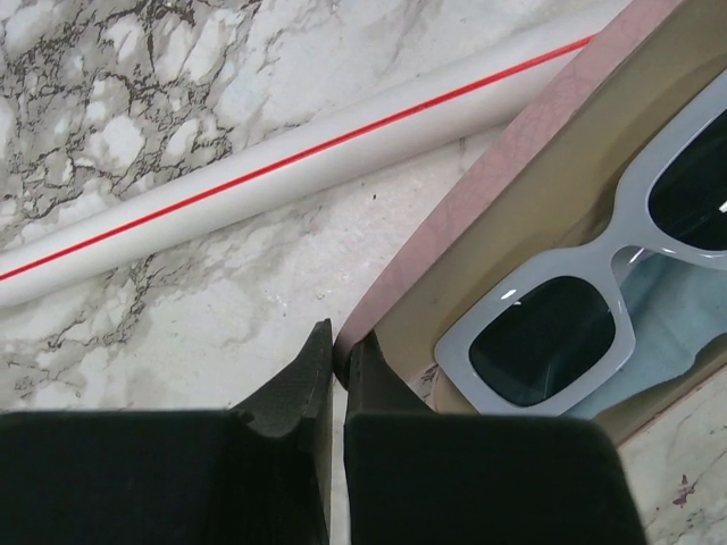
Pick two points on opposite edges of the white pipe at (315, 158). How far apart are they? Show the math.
Physical size ≈ 2.4 cm
Edges: (302, 126), (328, 187)
Apparent size = √((328 - 302)² + (187 - 126)²) = 66 px
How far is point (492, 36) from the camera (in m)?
0.165
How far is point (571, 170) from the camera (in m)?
0.136
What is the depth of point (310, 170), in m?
0.163
